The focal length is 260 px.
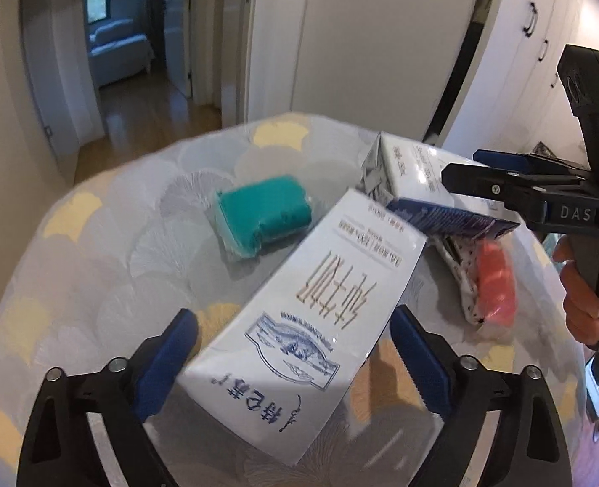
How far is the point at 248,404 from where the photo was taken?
77 millimetres

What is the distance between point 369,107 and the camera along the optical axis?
2.022 feet

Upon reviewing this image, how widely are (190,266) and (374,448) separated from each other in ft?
0.472

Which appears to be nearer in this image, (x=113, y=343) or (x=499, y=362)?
(x=113, y=343)

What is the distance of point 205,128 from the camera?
1.603m

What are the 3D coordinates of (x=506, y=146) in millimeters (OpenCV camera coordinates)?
(1206, -556, 1064)

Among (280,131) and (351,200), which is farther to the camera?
(280,131)

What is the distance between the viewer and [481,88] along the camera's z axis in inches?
15.86

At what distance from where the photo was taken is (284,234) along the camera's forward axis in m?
0.149

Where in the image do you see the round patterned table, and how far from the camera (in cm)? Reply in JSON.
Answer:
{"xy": [97, 264], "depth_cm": 12.6}

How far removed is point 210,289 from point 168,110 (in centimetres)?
223.2

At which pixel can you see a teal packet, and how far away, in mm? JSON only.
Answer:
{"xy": [263, 214], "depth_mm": 141}

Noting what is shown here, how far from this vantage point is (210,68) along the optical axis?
143.4 cm

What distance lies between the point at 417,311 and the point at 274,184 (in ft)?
0.391

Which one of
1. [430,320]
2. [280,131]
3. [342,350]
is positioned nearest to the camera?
[342,350]

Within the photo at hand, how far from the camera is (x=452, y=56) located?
0.352 meters

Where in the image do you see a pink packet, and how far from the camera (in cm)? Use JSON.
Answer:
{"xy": [493, 294], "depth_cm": 13.1}

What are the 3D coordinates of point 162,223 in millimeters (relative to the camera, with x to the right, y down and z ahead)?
(-89, -13, 151)

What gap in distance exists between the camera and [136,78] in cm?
221.4

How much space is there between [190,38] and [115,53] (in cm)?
151.5
